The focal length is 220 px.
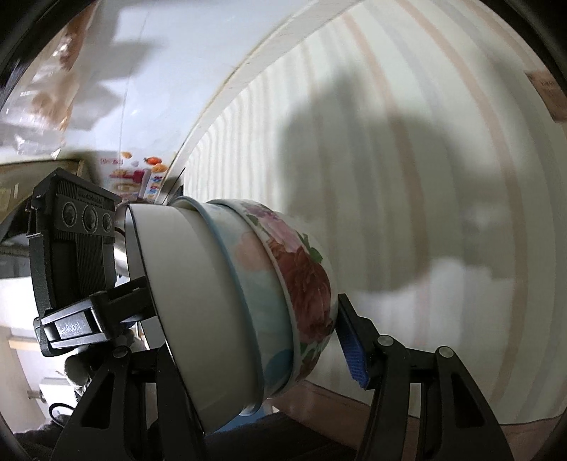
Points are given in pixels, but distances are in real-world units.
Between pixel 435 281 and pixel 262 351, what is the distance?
0.433 ft

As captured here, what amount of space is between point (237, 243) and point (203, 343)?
3.7 centimetres

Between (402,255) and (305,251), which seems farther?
(402,255)

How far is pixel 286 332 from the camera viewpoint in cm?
7.7

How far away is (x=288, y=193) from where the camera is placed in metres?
0.25

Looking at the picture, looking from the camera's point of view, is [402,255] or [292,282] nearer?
[292,282]

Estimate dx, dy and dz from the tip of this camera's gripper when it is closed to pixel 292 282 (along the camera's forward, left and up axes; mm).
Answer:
(-48, -3, 21)

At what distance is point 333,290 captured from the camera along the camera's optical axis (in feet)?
0.33

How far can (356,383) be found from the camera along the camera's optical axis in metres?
0.17

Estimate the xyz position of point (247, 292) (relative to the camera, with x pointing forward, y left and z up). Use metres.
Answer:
(0.070, 0.011, -0.017)

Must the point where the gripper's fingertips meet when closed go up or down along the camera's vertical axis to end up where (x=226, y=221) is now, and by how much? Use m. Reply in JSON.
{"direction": "up", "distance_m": 0.044}

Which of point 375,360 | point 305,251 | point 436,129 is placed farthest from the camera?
point 436,129

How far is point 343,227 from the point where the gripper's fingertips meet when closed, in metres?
0.10

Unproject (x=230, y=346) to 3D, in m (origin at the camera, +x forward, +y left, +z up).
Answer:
(0.063, 0.016, -0.034)

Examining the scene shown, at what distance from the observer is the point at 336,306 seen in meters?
0.10

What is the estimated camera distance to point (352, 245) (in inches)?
7.38

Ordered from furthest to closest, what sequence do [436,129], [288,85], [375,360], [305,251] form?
[288,85], [436,129], [305,251], [375,360]

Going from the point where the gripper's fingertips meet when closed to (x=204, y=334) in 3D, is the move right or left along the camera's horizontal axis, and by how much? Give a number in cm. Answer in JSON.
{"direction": "left", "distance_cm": 2.5}

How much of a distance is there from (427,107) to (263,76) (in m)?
0.28

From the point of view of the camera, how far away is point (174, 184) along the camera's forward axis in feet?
2.50

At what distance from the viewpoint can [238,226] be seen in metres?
0.09

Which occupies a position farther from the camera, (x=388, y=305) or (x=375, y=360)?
(x=388, y=305)

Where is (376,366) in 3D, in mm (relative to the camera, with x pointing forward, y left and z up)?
(67, -35, -48)

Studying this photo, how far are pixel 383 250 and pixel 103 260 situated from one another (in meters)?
0.23

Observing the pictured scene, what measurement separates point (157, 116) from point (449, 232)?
0.55 meters

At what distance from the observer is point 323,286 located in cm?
9.3

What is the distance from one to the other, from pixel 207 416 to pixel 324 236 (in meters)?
0.18
